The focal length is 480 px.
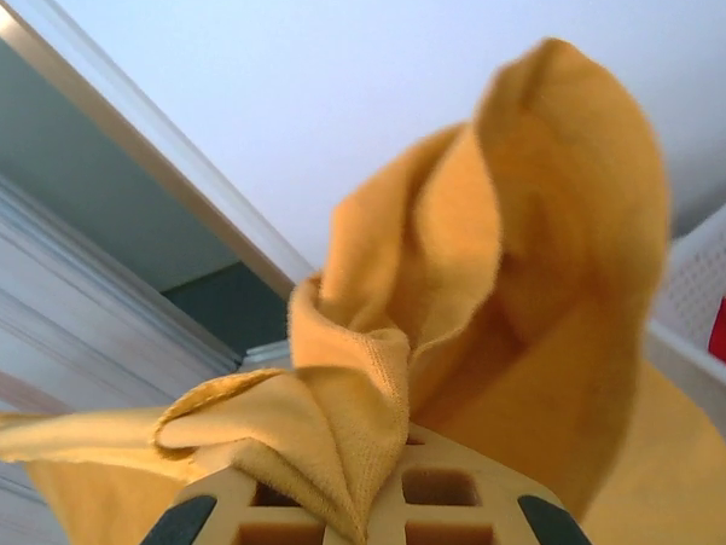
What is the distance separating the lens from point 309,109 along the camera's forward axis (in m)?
0.644

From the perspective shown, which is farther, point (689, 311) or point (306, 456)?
point (689, 311)

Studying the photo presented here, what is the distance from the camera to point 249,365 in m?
1.014

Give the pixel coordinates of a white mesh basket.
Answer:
(706, 272)

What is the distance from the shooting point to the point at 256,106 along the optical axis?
0.659 meters

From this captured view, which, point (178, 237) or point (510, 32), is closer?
point (510, 32)

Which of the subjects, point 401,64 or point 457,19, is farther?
point 401,64

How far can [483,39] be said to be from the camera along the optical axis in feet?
1.751

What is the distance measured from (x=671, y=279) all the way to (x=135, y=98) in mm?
721

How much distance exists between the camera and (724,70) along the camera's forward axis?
51.1cm

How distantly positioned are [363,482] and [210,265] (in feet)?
11.414

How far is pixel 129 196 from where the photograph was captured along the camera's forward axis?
2966 mm

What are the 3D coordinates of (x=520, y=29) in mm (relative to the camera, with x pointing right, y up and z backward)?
(173, 268, -519)

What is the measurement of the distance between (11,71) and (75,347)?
2355 millimetres

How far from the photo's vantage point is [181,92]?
66.4cm

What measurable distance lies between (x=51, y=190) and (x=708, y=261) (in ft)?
11.598

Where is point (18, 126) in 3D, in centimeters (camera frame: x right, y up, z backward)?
(-196.0, 83.2, -268.4)

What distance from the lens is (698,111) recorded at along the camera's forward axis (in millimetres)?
547
